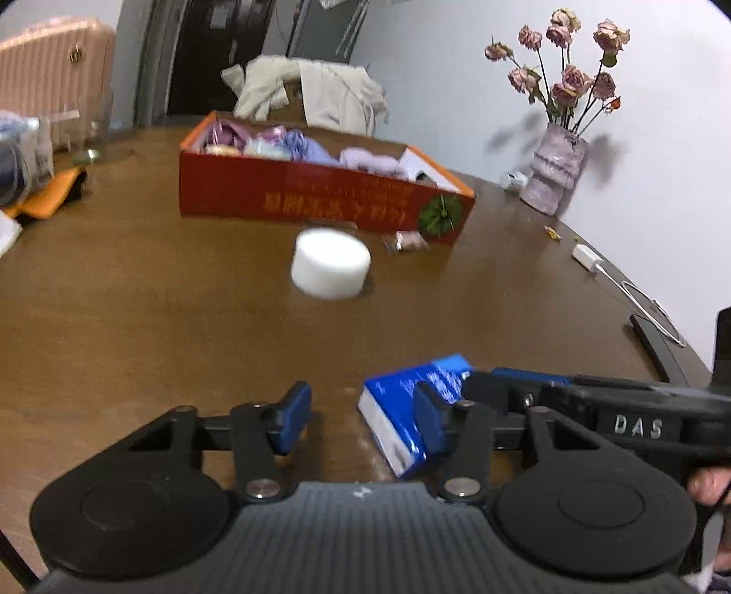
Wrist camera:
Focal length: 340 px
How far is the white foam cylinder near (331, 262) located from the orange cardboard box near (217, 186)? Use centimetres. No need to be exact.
15
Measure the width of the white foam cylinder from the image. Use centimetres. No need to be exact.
6
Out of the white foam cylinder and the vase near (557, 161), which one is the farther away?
vase
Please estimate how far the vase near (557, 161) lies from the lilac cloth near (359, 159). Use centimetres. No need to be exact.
56
